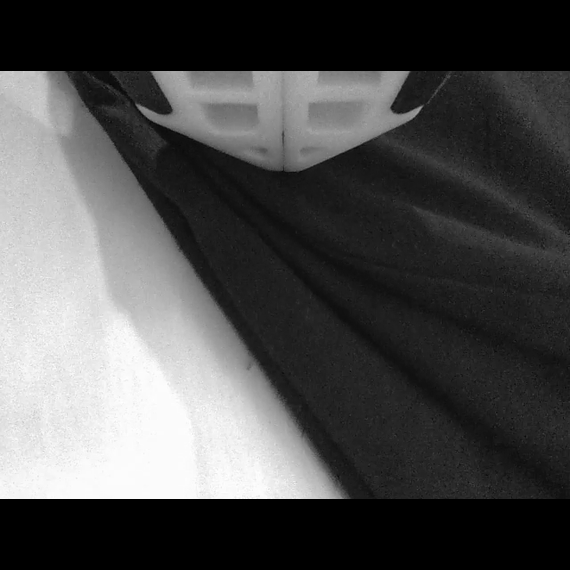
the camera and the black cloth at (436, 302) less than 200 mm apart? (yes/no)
Yes.
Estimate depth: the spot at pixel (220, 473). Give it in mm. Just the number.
70
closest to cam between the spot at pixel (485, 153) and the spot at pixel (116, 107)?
spot at pixel (116, 107)
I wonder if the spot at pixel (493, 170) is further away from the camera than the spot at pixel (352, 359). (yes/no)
Yes.
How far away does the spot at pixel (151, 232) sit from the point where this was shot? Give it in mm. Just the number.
76
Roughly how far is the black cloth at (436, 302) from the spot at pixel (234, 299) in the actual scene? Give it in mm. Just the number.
56
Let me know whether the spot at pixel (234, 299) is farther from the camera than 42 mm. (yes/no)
Yes.
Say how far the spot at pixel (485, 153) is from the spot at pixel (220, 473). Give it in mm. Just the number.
126
